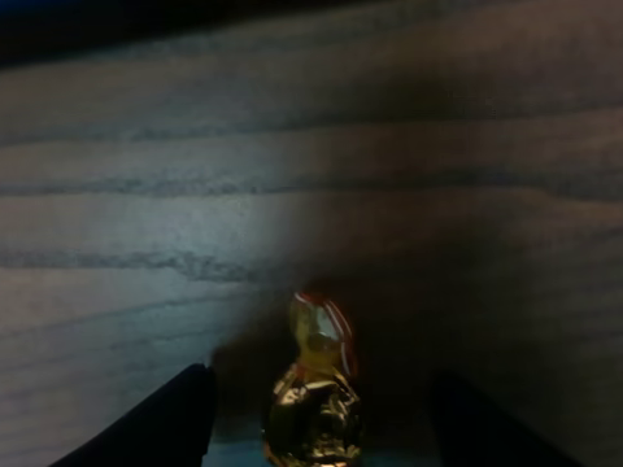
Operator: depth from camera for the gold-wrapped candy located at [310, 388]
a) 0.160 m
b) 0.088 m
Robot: b
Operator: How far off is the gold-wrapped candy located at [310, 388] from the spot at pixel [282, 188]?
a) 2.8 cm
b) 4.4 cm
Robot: b
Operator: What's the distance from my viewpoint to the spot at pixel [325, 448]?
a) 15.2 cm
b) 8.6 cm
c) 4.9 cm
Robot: b
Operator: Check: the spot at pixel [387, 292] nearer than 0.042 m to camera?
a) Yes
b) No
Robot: b
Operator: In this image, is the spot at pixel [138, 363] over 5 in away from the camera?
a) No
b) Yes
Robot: a
